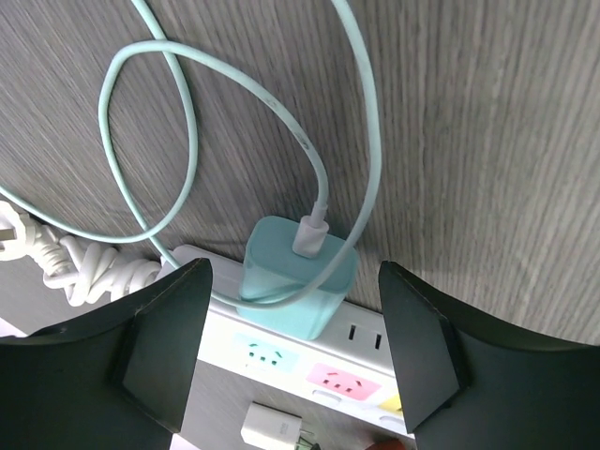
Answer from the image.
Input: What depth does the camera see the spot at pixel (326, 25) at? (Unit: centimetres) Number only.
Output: 9.3
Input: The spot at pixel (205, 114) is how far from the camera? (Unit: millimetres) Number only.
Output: 124
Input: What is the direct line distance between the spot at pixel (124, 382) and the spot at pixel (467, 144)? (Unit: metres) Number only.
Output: 0.106
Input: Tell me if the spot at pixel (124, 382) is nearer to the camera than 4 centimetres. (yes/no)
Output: No.
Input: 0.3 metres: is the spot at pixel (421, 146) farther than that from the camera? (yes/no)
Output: No.
